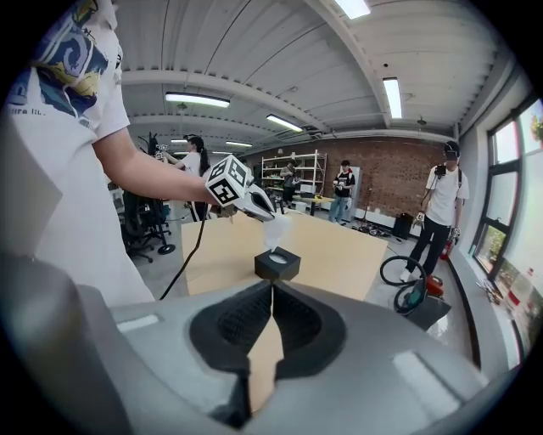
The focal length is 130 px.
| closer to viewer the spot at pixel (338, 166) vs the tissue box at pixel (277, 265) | the tissue box at pixel (277, 265) |
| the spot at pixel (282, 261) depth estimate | 40 cm |
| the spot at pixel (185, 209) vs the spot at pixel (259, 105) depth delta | 131 cm |
